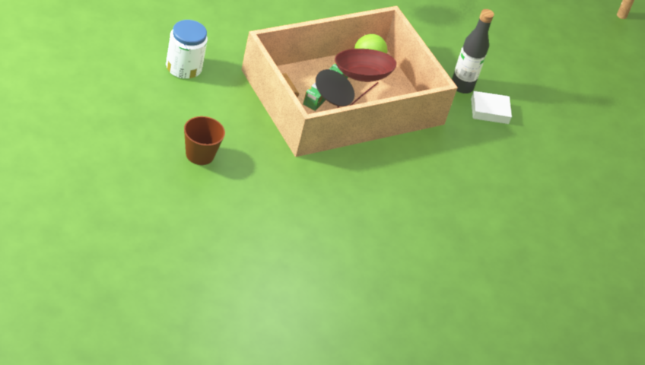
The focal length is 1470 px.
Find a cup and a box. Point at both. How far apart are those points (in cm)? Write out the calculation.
Cup: at (202, 139), depth ~ 328.3 cm
Box: at (490, 107), depth ~ 353.6 cm
Gap in the image plane ~ 67.7 cm
Depth gap = 353.6 - 328.3 = 25.3 cm
Distance = sqrt(gap in the image plane**2 + depth gap**2) = sqrt(67.7**2 + 25.3**2) = 72.3 cm
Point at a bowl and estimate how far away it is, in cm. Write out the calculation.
Pixel: (365, 64)
Edges: (337, 65), (395, 65)
Size in the image = 395 - 337 = 58 px
Real size ~ 13.7 cm
Depth = focal length * real size / size in the image = 1470 * 13.7 / 58 = 347.2 cm
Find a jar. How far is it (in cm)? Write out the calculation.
Pixel: (186, 49)
Edges: (182, 78), (191, 20)
Size in the image = sqrt((191 - 182)**2 + (78 - 20)**2) = 59 px
Real size ~ 13.6 cm
Depth = focal length * real size / size in the image = 1470 * 13.6 / 59 = 338.8 cm
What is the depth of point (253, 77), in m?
3.443
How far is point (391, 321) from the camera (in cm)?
304.6
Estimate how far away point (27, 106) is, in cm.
327.4
